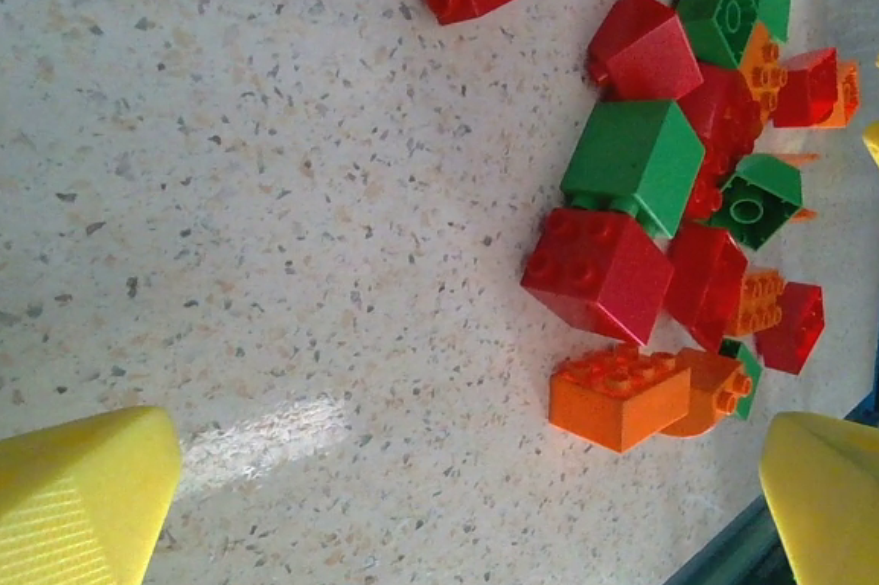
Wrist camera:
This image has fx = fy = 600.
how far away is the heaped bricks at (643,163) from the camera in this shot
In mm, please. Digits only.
195
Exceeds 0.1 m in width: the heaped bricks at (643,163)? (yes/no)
no
